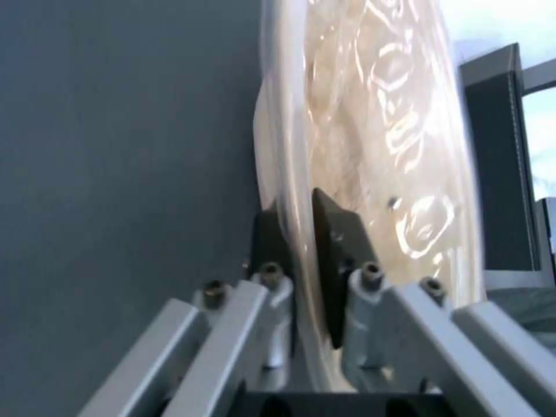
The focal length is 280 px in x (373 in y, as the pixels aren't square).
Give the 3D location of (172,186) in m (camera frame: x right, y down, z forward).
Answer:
(-0.047, -0.009, 0.126)

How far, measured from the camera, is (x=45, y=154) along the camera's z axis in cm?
9.5

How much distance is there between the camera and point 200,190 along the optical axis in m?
0.135

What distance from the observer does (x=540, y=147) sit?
36.0cm

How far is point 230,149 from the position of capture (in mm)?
149

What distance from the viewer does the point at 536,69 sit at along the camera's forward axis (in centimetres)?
39.2

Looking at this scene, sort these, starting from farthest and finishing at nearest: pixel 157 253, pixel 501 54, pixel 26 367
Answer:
1. pixel 501 54
2. pixel 157 253
3. pixel 26 367

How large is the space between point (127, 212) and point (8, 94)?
45 millimetres

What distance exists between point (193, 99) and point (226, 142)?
0.023 meters

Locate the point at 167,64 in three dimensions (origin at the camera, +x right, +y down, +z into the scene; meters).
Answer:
(-0.050, -0.050, 0.127)

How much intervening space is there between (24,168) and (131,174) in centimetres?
3.3

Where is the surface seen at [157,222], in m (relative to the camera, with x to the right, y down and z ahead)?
(-0.051, 0.004, 0.120)

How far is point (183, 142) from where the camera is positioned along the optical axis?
131 mm

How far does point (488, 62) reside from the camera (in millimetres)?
363

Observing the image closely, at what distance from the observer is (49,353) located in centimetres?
9.3

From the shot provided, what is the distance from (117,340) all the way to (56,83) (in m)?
0.074

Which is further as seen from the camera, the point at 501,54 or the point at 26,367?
the point at 501,54

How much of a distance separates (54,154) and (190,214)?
0.053m

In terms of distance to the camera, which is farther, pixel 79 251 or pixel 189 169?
pixel 189 169

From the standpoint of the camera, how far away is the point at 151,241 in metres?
0.118

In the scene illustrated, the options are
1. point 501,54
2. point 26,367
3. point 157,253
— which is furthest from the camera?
point 501,54

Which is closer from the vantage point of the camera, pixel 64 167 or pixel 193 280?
pixel 64 167

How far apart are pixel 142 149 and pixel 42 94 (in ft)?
0.113
